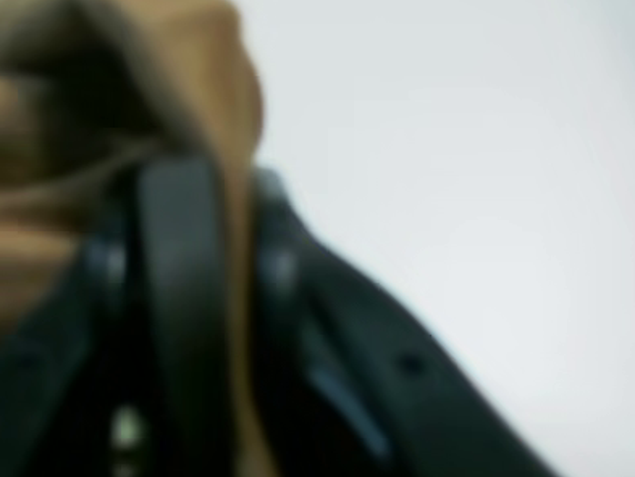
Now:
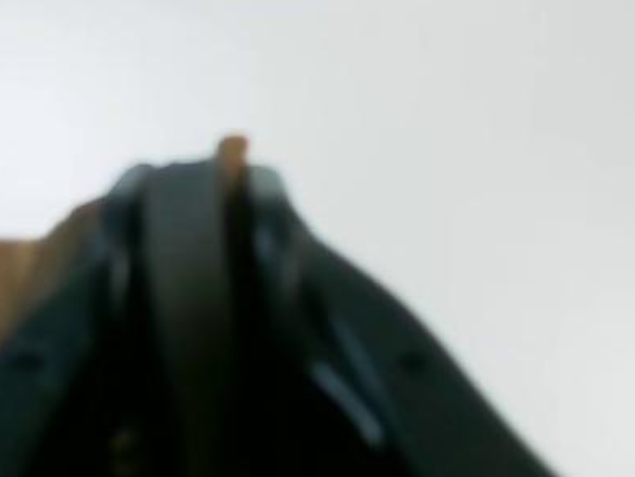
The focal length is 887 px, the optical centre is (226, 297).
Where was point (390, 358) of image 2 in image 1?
on the gripper
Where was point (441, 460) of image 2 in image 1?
on the gripper
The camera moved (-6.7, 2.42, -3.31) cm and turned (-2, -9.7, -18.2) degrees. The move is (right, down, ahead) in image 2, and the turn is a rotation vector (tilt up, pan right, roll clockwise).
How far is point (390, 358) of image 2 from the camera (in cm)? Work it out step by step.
In image 1: it moves with the camera, so can't triangulate
Depth by eye ≈ 8.4 cm
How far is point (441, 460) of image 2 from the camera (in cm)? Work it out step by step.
In image 1: it moves with the camera, so can't triangulate
Depth by eye ≈ 7.1 cm
